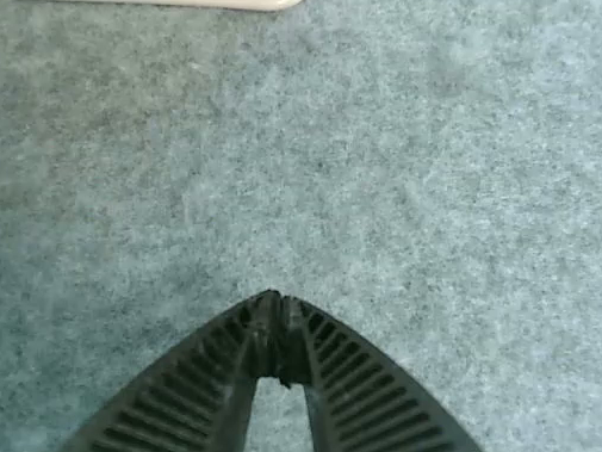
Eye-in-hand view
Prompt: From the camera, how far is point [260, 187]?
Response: About 16.3 centimeters from the camera.

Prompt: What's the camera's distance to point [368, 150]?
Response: Depth: 16.8 centimeters.

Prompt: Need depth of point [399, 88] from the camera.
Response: Estimated at 17.5 centimeters.

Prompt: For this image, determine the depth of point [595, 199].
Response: 16.6 centimeters, roughly.

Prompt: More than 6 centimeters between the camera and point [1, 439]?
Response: Yes

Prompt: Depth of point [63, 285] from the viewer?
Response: The depth is 15.3 centimeters.

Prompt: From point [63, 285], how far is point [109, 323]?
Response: Somewhere around 1.7 centimeters.

